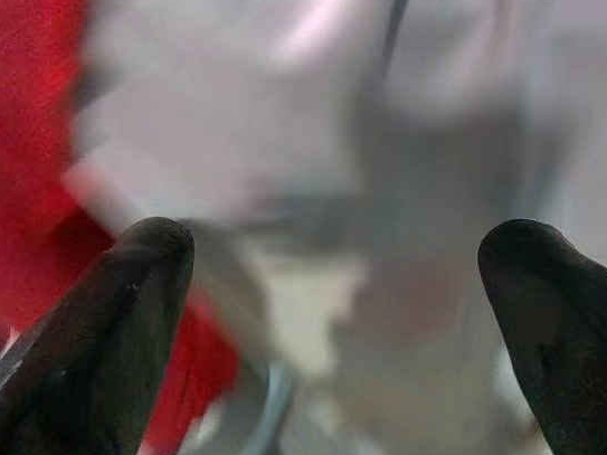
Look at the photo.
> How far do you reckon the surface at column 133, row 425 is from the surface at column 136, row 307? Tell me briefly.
Roughly 1.9 cm.
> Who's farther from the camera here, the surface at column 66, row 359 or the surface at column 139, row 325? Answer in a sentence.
That would be the surface at column 139, row 325.
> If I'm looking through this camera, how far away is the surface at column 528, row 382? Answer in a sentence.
I'd estimate 8.1 cm.
